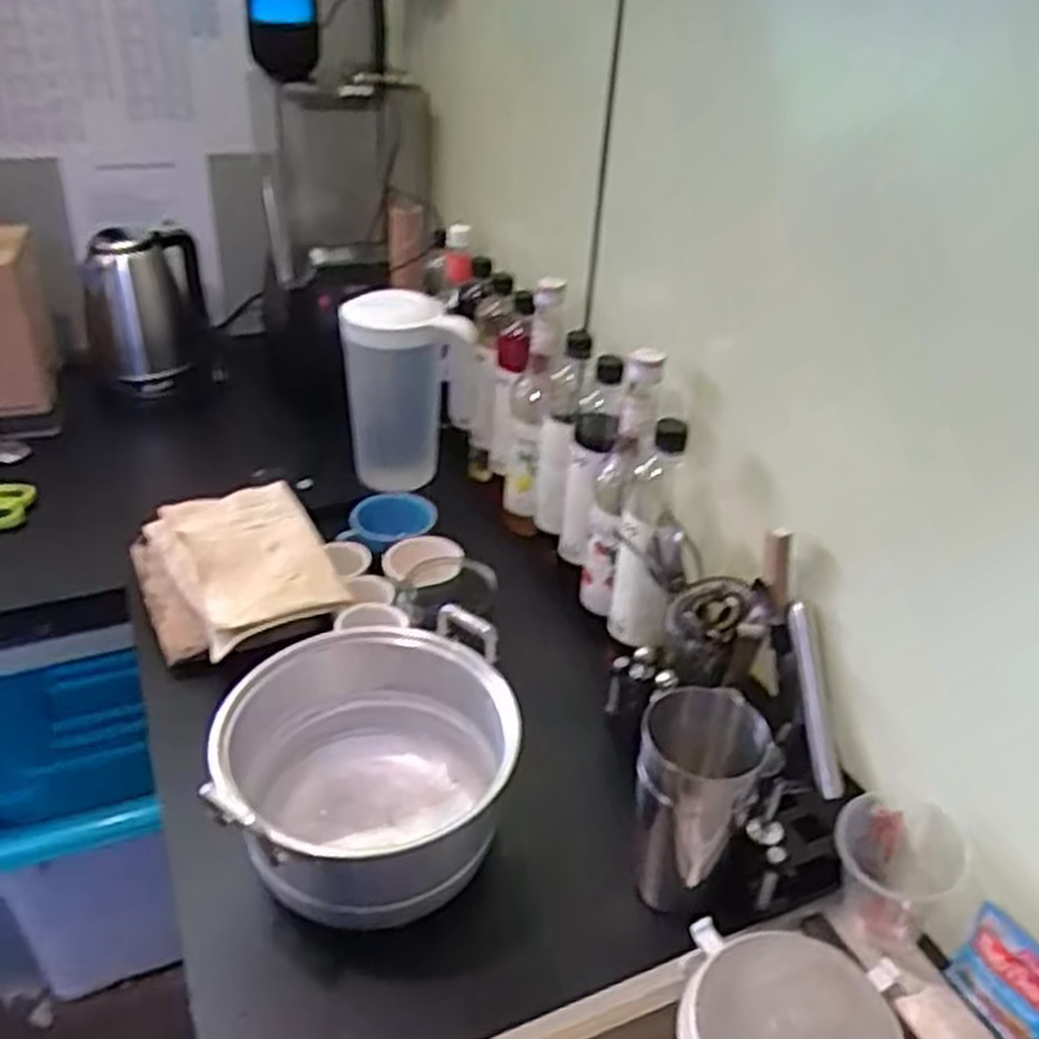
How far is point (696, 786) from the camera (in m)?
0.63
